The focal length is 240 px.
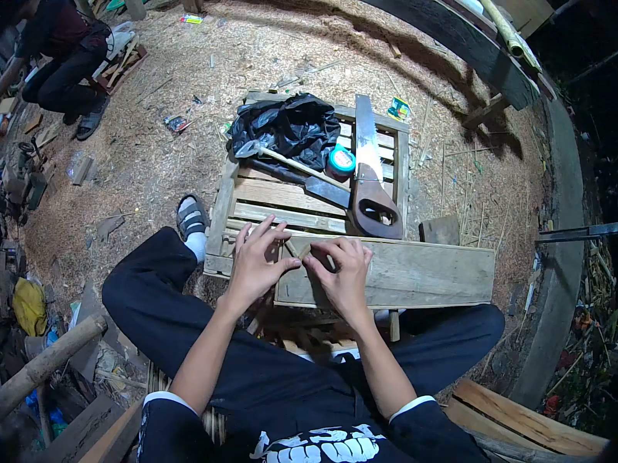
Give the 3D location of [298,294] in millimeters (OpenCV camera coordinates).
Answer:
(-19, 112, 416)

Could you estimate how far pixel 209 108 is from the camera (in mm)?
837

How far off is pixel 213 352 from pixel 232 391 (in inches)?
5.25

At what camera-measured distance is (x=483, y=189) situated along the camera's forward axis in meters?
1.010

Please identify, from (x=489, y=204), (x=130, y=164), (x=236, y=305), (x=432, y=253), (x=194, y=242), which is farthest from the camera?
(x=489, y=204)

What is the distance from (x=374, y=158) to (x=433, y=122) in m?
0.805

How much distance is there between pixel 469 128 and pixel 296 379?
54.45 inches

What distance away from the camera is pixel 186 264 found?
528 mm

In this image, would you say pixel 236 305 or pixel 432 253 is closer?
pixel 236 305

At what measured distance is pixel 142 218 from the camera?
0.765 metres

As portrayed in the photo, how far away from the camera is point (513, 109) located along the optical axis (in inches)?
45.72

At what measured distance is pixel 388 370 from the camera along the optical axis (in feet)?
1.095

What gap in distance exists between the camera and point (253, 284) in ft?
1.161

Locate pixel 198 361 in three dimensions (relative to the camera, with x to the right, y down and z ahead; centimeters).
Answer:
(-16.7, 19.7, 29.3)

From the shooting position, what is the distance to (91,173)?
2.432 ft

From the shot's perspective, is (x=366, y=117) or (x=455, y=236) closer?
(x=366, y=117)

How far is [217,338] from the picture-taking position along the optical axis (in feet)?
1.041

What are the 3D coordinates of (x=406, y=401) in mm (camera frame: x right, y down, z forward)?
(174, 297, 315)

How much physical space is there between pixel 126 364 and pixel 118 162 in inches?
34.31

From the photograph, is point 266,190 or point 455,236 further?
point 455,236

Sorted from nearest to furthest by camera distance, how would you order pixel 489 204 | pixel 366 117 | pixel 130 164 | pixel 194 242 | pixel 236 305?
pixel 236 305, pixel 366 117, pixel 194 242, pixel 130 164, pixel 489 204

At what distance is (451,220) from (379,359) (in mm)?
795

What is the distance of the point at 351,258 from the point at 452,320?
1.250 feet
